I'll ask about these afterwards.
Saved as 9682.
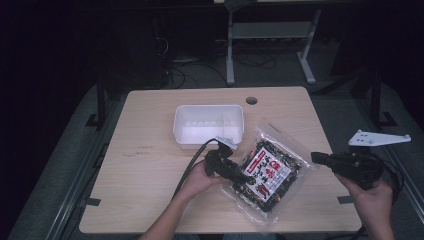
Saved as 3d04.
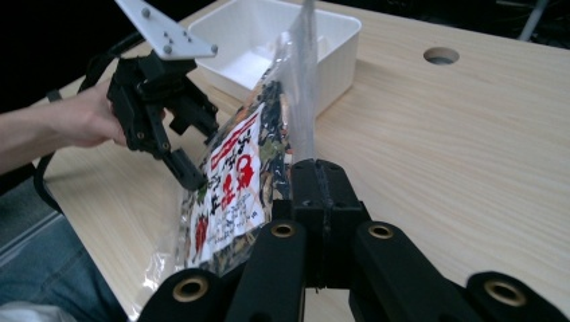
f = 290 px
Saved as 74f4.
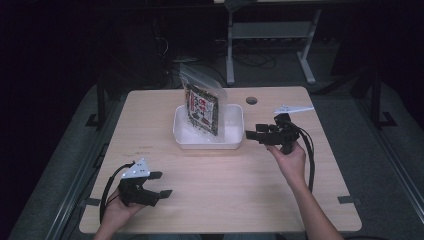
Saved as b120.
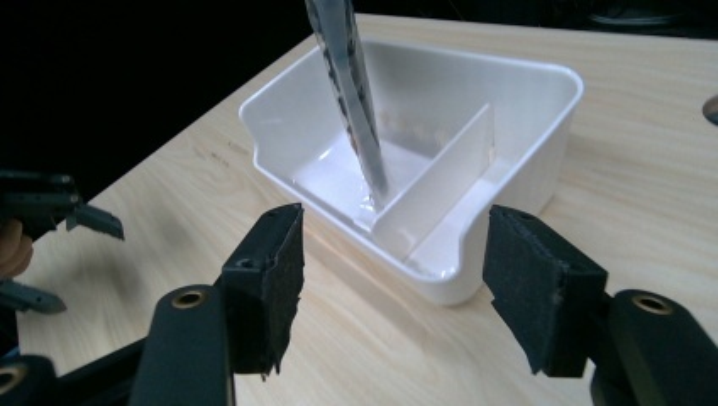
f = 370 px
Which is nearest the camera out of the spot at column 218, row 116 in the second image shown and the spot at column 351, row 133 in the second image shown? The spot at column 351, row 133 in the second image shown
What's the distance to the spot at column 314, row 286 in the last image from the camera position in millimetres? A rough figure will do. About 283 millimetres
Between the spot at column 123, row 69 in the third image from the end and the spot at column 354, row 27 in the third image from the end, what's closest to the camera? The spot at column 123, row 69 in the third image from the end
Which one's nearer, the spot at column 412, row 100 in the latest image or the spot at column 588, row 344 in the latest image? The spot at column 588, row 344 in the latest image
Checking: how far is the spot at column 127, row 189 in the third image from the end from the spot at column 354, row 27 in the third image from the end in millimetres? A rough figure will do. About 357 millimetres
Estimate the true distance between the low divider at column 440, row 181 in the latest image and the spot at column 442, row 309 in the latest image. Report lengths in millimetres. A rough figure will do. About 85 millimetres
